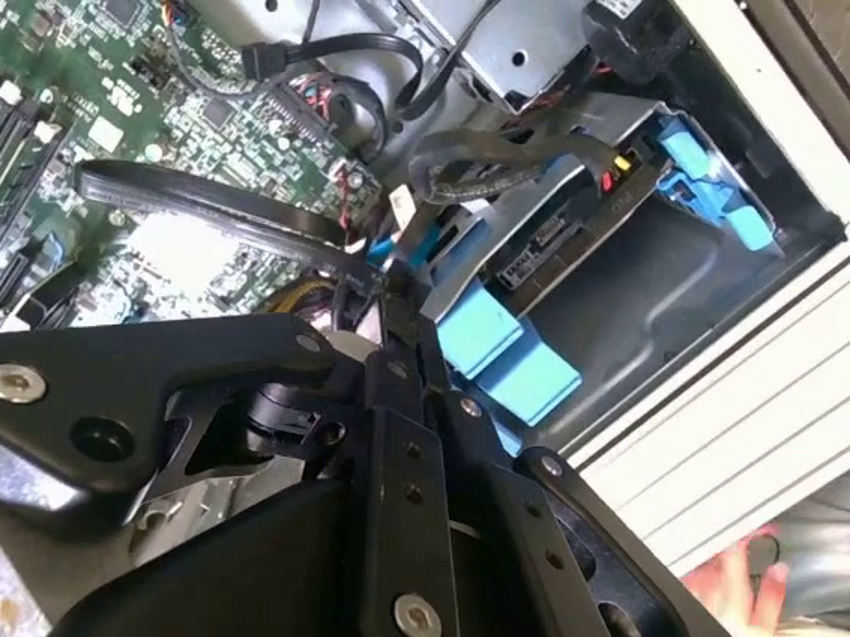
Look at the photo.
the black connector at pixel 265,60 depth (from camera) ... 25.8 centimeters
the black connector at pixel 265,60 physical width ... 1.9 centimeters
